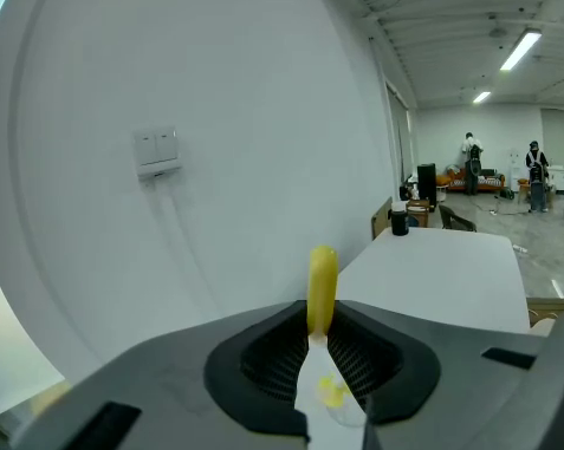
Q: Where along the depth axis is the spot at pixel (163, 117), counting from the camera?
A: roughly 1.0 ft
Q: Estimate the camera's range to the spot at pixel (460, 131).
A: roughly 9.1 ft
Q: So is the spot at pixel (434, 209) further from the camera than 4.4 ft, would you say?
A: yes
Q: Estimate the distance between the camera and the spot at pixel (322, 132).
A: roughly 2.1 ft
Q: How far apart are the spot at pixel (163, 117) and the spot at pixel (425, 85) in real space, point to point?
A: roughly 15.0 ft
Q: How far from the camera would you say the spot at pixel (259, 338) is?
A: roughly 0.2 ft
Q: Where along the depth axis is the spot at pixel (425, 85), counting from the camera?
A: roughly 7.6 ft
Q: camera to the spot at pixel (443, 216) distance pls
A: roughly 5.3 ft
